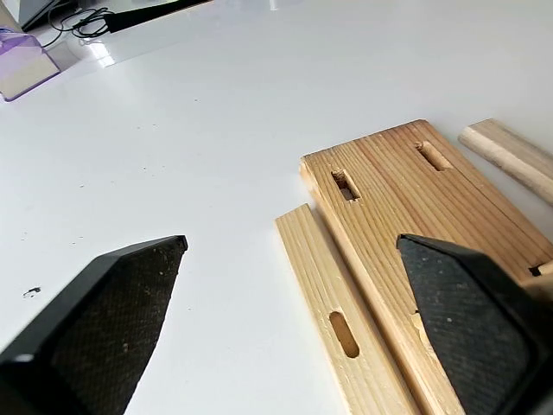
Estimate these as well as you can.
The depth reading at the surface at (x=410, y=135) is 0.214 meters.
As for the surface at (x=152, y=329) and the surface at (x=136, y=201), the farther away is the surface at (x=136, y=201).
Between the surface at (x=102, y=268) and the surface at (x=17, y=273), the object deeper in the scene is the surface at (x=17, y=273).
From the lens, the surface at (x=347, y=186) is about 0.203 meters away.
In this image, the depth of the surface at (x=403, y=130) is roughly 0.218 meters.
